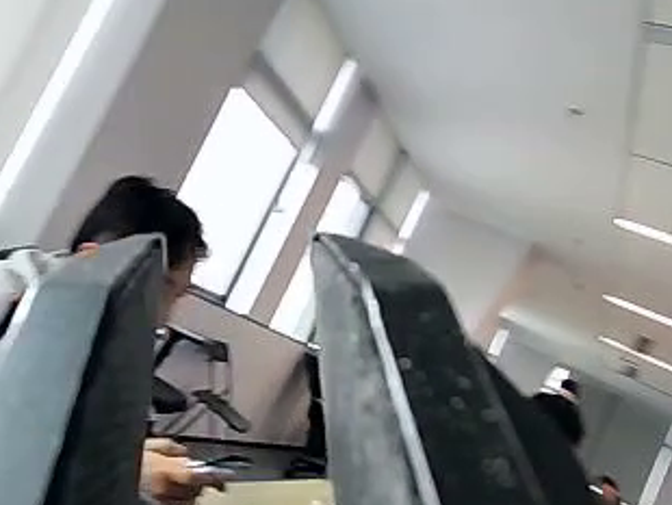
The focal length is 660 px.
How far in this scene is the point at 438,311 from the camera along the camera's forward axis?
0.243ft

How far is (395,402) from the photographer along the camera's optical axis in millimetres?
65

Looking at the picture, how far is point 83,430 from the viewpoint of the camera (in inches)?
2.37

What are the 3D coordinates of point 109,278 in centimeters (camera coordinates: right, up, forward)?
(-2.7, -0.3, 7.6)

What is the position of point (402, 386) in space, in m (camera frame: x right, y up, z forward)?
(0.006, -0.013, 0.065)

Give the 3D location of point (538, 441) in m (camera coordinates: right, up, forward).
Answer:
(0.018, -0.017, 0.065)

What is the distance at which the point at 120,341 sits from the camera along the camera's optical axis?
0.237 ft

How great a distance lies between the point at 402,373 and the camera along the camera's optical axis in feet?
0.22

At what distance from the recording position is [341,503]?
8.2cm

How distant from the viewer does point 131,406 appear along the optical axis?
0.265 feet

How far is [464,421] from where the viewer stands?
0.06m

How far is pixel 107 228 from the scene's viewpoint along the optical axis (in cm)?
101.1
